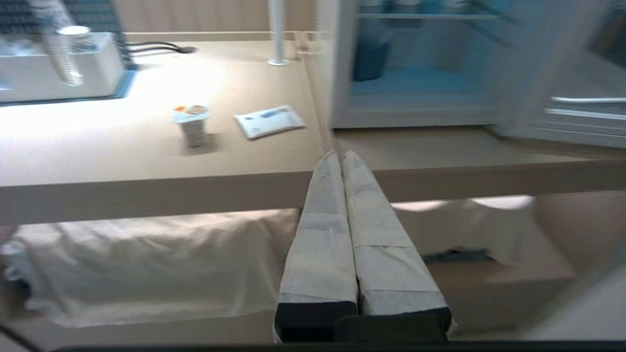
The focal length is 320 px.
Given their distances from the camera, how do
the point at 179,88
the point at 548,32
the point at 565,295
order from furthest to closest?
the point at 565,295, the point at 179,88, the point at 548,32

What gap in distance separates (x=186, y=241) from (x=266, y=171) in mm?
421

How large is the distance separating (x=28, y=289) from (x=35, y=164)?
0.54m

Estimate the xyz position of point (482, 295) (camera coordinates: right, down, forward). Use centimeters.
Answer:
(54.4, 37.2, 102.2)

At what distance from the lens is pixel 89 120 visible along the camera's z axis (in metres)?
0.68

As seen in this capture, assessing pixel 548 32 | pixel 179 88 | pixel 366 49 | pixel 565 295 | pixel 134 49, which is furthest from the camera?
pixel 565 295

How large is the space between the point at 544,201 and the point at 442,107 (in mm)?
751

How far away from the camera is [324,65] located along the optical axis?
2.239 feet

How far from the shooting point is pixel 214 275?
0.88 metres

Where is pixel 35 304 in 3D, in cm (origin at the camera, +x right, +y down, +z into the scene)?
(-75.1, 33.6, 85.4)

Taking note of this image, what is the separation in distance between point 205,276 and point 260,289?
0.16m

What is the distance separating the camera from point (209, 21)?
1.03 meters

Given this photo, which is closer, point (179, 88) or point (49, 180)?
point (49, 180)

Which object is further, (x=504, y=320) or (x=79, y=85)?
(x=504, y=320)

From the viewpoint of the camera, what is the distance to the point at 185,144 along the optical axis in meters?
0.62

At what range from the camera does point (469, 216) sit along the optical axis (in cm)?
89.2

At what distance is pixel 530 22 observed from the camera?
55.3cm

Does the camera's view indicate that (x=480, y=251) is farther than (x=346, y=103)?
Yes

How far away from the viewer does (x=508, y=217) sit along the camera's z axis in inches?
34.80

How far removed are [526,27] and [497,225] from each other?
0.55 m

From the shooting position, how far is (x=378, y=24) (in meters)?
0.68

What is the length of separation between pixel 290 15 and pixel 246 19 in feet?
0.47

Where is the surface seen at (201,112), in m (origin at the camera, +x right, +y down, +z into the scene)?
(-0.210, -0.127, 0.594)
